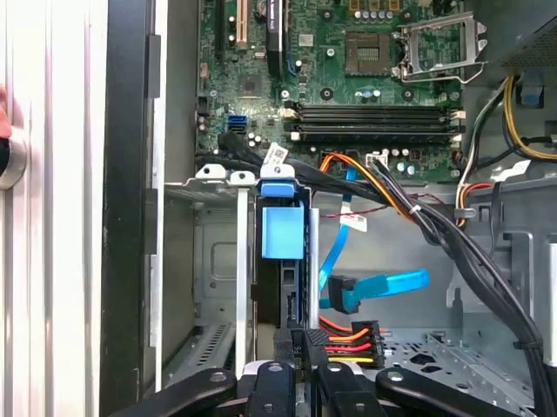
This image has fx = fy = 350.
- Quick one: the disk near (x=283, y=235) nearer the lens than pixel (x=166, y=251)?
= Yes
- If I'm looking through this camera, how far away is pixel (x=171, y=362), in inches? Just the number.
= 9.2
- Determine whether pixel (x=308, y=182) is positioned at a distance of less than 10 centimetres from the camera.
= No
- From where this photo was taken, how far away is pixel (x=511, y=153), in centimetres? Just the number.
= 31.9
